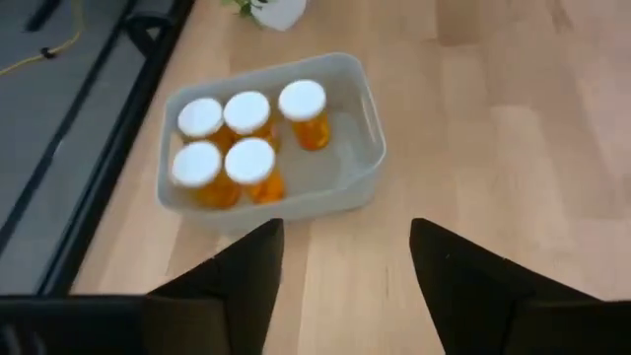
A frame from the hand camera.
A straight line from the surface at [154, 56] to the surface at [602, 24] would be 57.4 cm long.
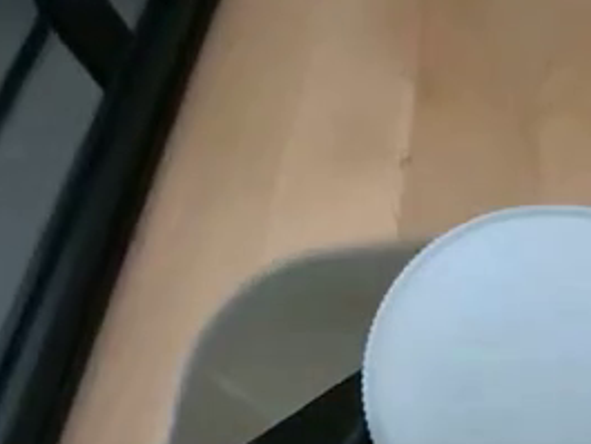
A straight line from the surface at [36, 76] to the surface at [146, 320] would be 185.9 cm long.
